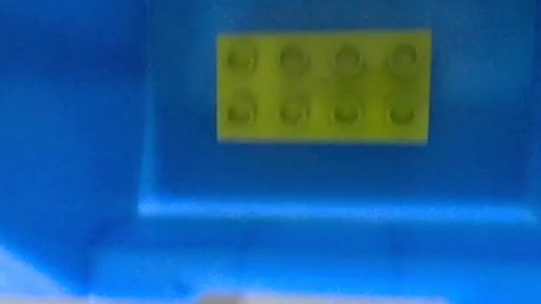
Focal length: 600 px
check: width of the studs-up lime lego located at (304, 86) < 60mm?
Yes.

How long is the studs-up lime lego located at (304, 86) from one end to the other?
62mm.

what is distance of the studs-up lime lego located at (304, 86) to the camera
180mm.

